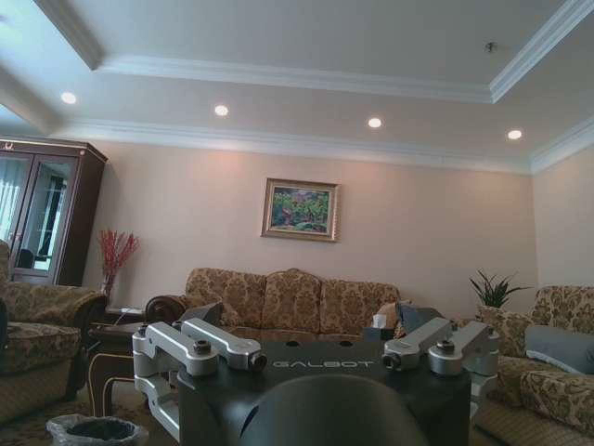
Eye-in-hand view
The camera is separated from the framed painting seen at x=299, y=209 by 389 centimetres.
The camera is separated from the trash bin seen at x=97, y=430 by 116 centimetres.
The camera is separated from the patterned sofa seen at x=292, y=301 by 339 centimetres.
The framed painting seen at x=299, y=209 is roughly 78 centimetres across.
